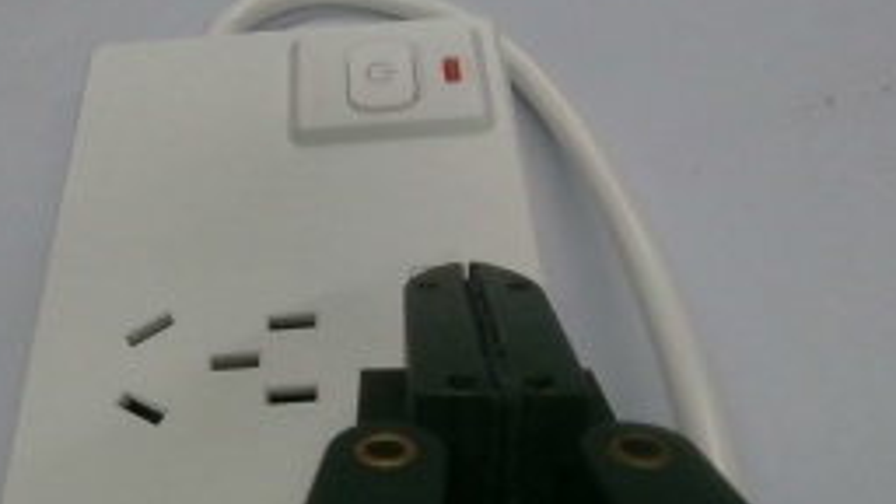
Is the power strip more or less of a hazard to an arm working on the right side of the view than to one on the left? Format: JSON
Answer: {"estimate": "less"}
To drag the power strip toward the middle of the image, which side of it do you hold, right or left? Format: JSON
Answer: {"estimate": "right"}
